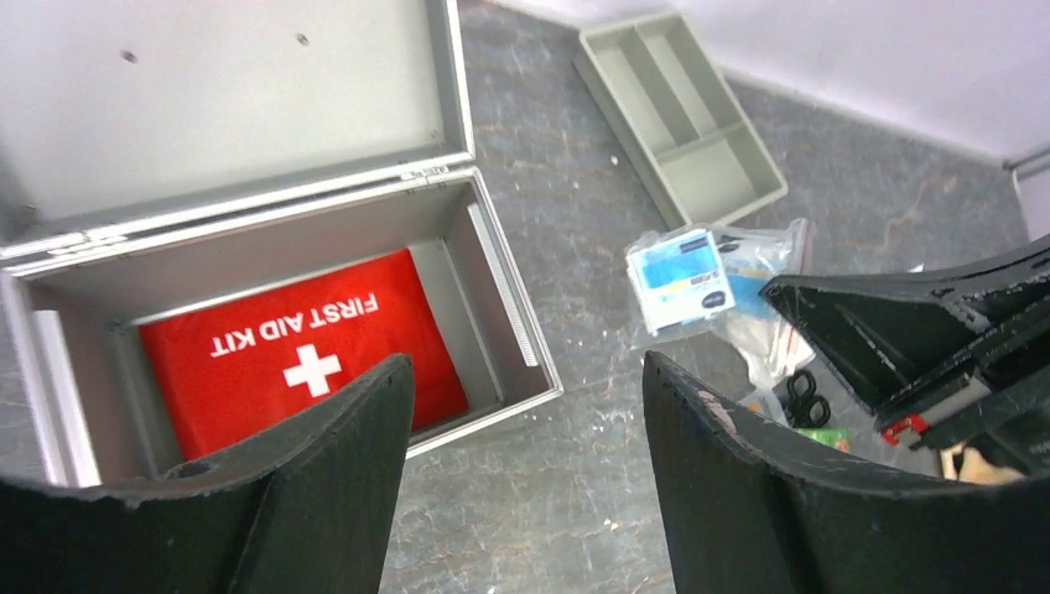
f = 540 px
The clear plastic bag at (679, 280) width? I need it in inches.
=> approx. 2.0 in
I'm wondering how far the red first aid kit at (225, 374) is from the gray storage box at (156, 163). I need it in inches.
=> approx. 5.5 in
